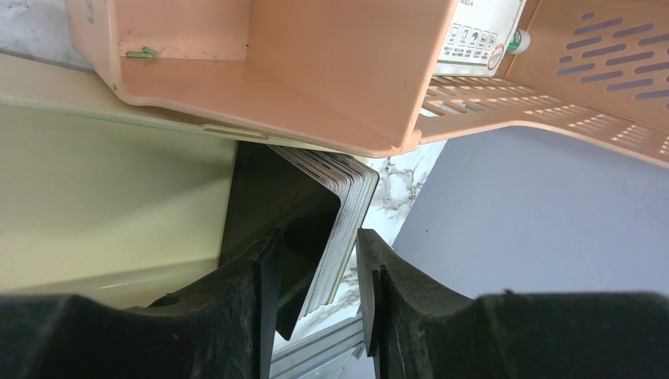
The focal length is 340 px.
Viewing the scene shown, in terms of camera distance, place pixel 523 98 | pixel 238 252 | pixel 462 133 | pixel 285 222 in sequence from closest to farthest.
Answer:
pixel 462 133
pixel 285 222
pixel 238 252
pixel 523 98

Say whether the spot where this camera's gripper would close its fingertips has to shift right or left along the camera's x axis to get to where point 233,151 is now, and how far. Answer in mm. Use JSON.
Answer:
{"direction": "left", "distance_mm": 44}

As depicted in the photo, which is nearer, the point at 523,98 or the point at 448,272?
the point at 523,98

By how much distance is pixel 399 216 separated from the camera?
352 mm

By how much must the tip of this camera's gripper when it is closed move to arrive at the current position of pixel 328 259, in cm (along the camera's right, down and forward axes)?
(0.3, 1.2, 0.3)

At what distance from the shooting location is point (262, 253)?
10.9 cm

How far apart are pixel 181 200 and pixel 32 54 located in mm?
77

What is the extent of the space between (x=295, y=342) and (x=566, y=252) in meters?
0.27

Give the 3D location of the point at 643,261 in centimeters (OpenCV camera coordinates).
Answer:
(25.4, 5.8, 28.0)

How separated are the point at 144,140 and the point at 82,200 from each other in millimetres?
33

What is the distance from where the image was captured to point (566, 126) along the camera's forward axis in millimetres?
181

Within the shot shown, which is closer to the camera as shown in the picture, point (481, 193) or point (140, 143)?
point (140, 143)

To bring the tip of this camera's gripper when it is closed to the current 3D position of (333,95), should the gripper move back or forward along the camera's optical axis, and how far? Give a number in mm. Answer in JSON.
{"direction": "back", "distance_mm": 35}

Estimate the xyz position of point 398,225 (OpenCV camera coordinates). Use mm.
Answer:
(65, 35, 361)

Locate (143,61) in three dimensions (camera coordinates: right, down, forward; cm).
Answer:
(-6.6, -4.4, 11.6)

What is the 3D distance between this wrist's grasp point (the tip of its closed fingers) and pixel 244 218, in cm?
4.7

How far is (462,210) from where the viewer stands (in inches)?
14.91

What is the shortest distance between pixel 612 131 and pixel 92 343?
0.847 ft

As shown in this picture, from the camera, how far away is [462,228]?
14.91 inches

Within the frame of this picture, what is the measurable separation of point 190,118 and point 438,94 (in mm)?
123

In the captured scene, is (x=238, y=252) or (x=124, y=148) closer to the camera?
(x=124, y=148)

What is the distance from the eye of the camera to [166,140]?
0.14 metres

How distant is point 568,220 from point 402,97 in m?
0.30

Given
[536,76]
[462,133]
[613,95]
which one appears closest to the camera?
[462,133]

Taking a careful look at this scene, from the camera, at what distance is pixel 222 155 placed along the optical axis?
0.538 ft

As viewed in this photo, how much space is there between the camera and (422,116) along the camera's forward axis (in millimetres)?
126

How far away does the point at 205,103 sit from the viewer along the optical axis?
95 mm
